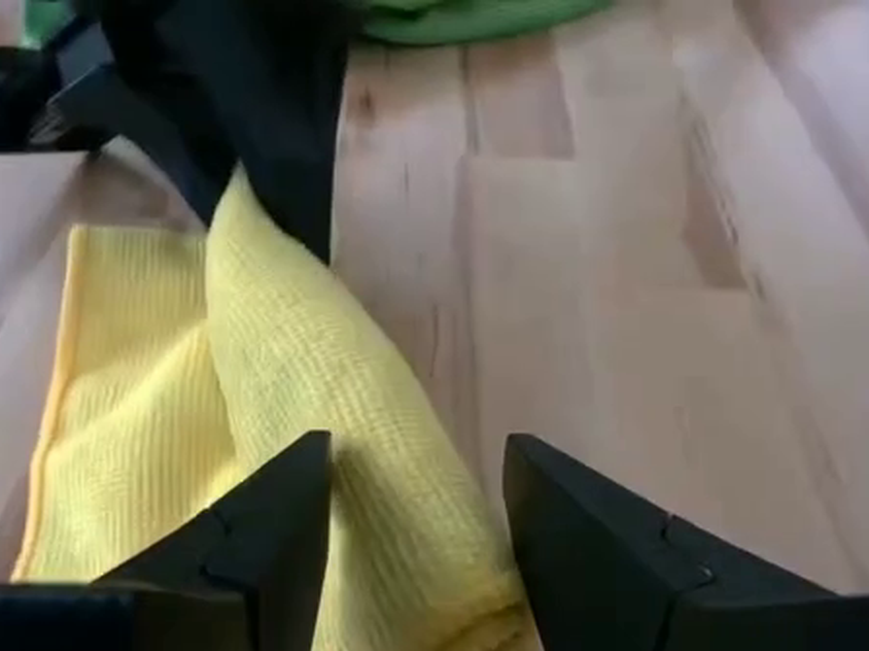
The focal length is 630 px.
Operator: To get the tool pointing straight at the cloth at (226, 356), which way do I go and by how much (millimetres)? Number only. Use signs: + is left and down.
Robot: [+44, -5]
Operator: i need the depth for the cloth at (226, 356)
Give it in millimetres. Number only.
Robot: 146
